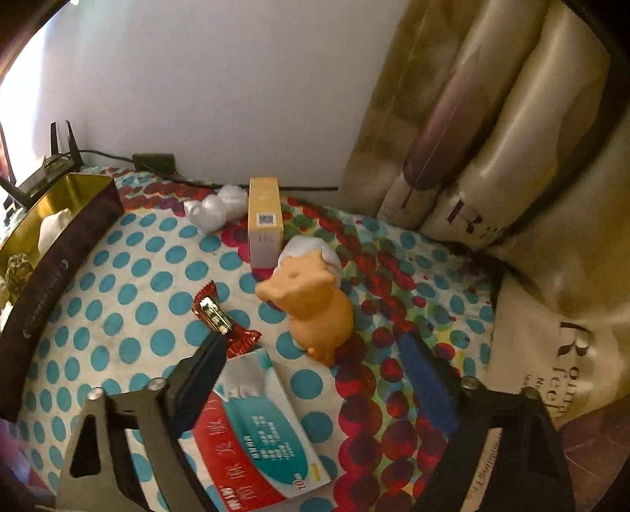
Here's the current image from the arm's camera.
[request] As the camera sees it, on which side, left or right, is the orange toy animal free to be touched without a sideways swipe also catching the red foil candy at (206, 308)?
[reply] Right.
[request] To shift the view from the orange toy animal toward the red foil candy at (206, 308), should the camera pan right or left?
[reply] Left.
